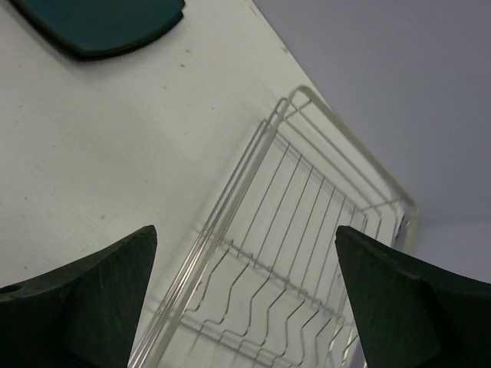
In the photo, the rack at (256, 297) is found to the right of the gripper.
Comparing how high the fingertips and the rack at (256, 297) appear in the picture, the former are higher.
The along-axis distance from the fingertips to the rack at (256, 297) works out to 3.2 inches.
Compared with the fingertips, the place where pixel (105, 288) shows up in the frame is lower.
